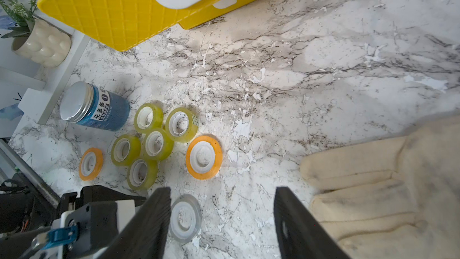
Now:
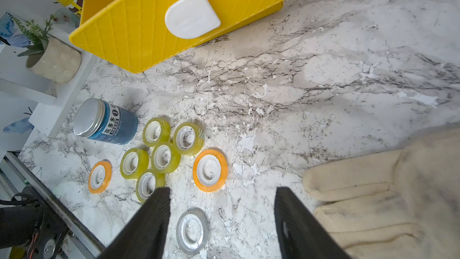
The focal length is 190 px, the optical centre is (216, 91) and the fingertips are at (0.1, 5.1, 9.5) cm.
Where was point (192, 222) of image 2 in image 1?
[184, 210]
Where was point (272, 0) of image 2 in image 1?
out of view
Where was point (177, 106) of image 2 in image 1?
[171, 91]
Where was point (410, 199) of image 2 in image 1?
[414, 188]
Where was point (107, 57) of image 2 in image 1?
[87, 31]
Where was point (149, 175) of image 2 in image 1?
[141, 162]
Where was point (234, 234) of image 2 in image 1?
[228, 222]
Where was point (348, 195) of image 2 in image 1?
[348, 183]
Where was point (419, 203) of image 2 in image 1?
[423, 191]
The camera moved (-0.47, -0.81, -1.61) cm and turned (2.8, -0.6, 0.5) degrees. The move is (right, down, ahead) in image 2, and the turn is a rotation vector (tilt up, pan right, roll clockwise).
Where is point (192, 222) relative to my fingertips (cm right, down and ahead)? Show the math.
Match in image 1: (184, 210)
Lens distortion: small
Without the rotation = (184, 210) rotated by (-2.8, 0.6, -0.5) degrees = (186, 223)
Disparity in x = 186 - 192 = -6 px, too small to triangulate
Depth ~ 26.4 cm
Right of the camera ~ -3.4 cm
Down from the camera ~ 16.9 cm
Offset = (right, down, depth) - fingertips = (-3.4, 16.9, 26.4) - (0.1, 5.1, 9.5) = (-3.5, 11.8, 16.9) cm
Is that point where the fingertips would close? no
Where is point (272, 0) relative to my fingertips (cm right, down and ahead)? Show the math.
Match in image 1: out of view, so can't triangulate
Depth ~ 15.2 cm
Right of the camera ~ 4.5 cm
Down from the camera ~ -6.8 cm
Offset = (right, down, depth) - fingertips = (4.5, -6.8, 15.2) - (0.1, 5.1, 9.5) = (4.4, -11.9, 5.7) cm
Is that point where the fingertips would close? no
